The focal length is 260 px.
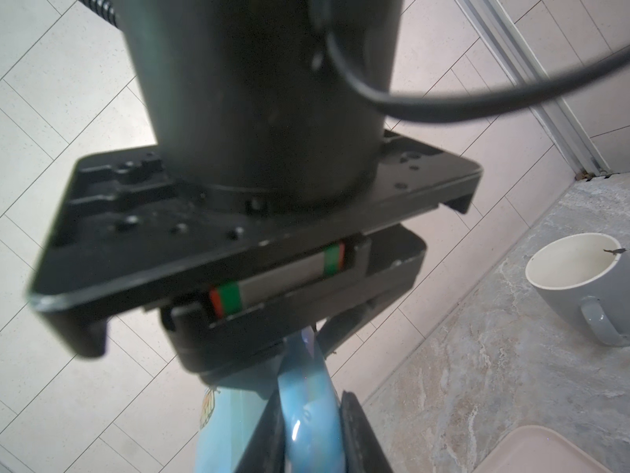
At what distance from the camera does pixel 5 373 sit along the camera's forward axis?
1.497 ft

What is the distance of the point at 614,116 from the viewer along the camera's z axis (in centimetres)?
49.3

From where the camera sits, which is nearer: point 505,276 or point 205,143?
point 205,143

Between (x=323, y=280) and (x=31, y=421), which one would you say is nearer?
(x=323, y=280)

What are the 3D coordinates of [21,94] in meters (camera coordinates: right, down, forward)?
(-0.496, -0.225, 0.445)

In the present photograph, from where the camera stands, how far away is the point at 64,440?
1.547 feet

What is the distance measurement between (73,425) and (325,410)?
0.679m

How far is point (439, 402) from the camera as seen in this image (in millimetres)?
395

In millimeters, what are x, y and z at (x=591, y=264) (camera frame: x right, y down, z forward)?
(293, 28, 286)

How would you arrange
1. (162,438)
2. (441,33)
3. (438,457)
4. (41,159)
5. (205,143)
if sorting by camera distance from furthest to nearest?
1. (441,33)
2. (162,438)
3. (41,159)
4. (438,457)
5. (205,143)

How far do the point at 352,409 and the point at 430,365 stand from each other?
46.0cm

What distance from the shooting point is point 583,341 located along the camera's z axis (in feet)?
1.054

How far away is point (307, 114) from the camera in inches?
1.87

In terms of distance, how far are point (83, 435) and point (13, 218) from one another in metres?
0.399

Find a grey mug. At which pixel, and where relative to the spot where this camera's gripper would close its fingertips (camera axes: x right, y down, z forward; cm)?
(597, 294), offset (27.7, -0.3, 17.0)

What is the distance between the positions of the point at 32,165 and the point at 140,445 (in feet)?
1.718

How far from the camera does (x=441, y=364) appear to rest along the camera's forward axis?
44.8 cm

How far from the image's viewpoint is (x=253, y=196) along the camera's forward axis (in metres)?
0.053
